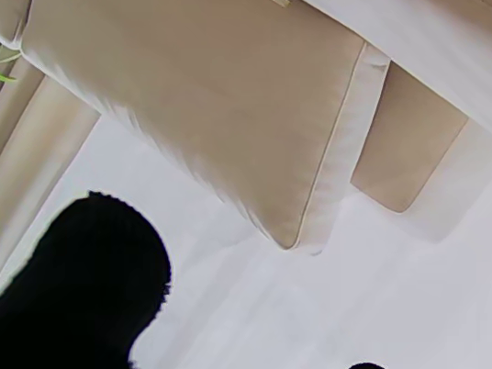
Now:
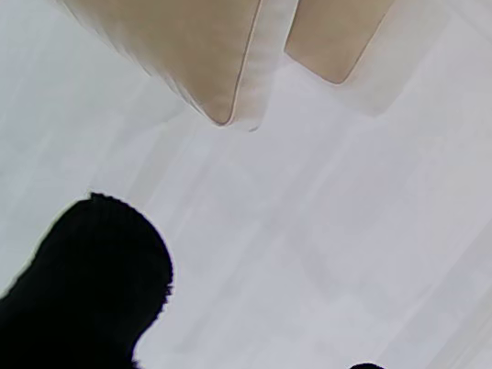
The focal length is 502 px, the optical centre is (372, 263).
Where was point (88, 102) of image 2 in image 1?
[163, 223]
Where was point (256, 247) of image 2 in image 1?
[313, 362]
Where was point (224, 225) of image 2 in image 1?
[283, 339]
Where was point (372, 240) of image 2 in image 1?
[430, 359]
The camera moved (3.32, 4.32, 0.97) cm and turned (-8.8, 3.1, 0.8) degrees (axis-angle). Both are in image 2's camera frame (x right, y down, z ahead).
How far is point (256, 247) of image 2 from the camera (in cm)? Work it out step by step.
Match in image 1: (313, 362)
Lens distortion: small
Without the rotation = (313, 362) rotated by (8.8, -3.1, -0.8) degrees = (287, 285)
Shift in y = 285 - 247 = 38 px
Pixels from centre = 285 - 263 = 22 px
Depth = (focal length * move down - pixels from centre * move ahead) / shift = (502 * 4.32 - 22 * 0.97) / 38 = (2168.64 - 21.34) / 38 = 2147.3 / 38 = 56.5 cm
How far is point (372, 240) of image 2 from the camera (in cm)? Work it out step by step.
Match in image 1: (430, 359)
Lens distortion: small
Without the rotation = (430, 359) rotated by (8.8, -3.1, -0.8) degrees = (403, 280)
Shift in y = 280 - 240 = 40 px
Pixels from centre = 280 - 263 = 17 px
Depth = (focal length * move down - pixels from centre * move ahead) / shift = (502 * 4.32 - 17 * 0.97) / 40 = (2168.64 - 16.49) / 40 = 2152.15 / 40 = 53.8 cm
